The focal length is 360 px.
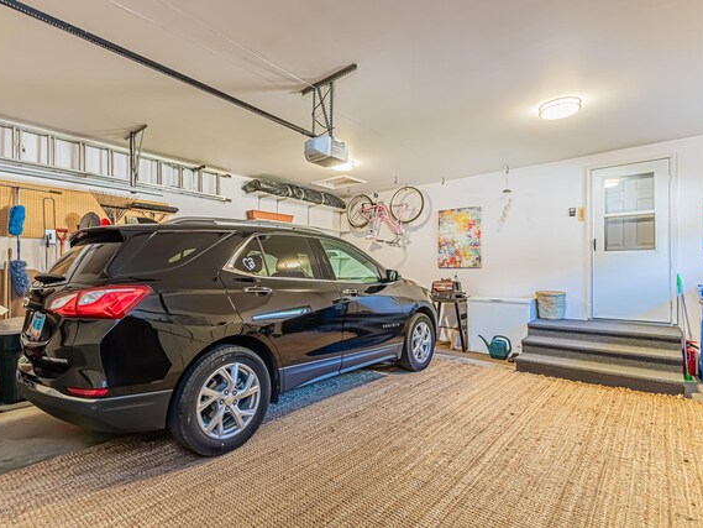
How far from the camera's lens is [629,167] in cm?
483

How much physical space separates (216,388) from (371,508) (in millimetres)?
1125

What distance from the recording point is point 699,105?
3551mm

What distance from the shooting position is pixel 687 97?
11.0 ft

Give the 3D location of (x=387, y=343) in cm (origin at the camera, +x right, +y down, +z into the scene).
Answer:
(35, 78, 354)

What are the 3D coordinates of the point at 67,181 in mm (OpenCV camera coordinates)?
(-3226, -939, 3950)

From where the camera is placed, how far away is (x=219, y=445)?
216cm

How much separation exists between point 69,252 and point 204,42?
1667 mm

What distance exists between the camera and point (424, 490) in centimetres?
186

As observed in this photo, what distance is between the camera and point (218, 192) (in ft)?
18.0

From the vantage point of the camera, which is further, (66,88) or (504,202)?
(504,202)

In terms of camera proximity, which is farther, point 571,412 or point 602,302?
point 602,302

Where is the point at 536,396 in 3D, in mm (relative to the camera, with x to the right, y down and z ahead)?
(1714, 1225, 3361)

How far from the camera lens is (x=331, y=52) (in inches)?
100

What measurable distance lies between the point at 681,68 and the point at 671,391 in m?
2.79

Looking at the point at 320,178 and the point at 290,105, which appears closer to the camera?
the point at 290,105

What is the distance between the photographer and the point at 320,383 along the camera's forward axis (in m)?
3.57

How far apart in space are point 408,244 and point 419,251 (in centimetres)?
28

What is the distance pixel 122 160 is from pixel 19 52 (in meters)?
1.99

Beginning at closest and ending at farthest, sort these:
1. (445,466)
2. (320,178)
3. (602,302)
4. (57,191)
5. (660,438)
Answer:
1. (445,466)
2. (660,438)
3. (57,191)
4. (602,302)
5. (320,178)

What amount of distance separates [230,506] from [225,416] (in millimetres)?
608

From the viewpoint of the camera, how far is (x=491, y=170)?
5789 mm

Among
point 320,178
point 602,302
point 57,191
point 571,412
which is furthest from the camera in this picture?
point 320,178
